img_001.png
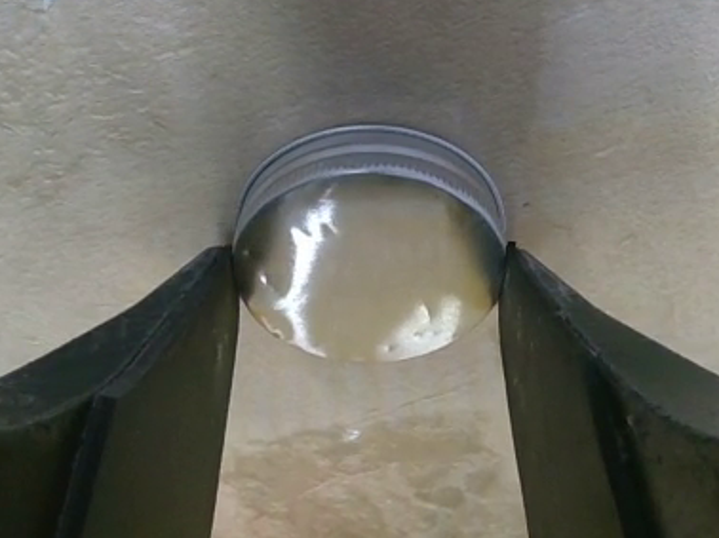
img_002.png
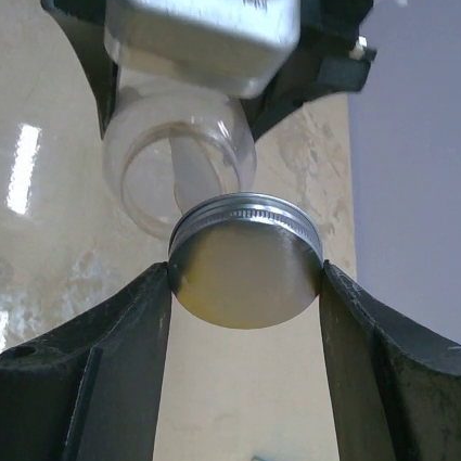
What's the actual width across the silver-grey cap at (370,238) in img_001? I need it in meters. 0.052 m
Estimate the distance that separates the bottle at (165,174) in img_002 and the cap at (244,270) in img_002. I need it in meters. 0.056 m
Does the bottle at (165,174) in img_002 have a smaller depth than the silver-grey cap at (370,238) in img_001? no
